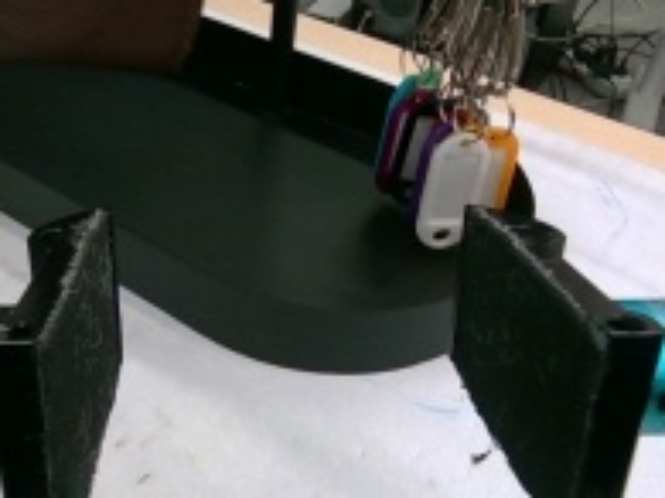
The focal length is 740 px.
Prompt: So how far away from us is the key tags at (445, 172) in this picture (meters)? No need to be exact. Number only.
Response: 0.28

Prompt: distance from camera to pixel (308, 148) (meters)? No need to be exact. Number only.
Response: 0.36

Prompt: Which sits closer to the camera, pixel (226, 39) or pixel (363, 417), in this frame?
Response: pixel (363, 417)

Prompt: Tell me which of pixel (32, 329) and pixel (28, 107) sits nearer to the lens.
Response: pixel (32, 329)

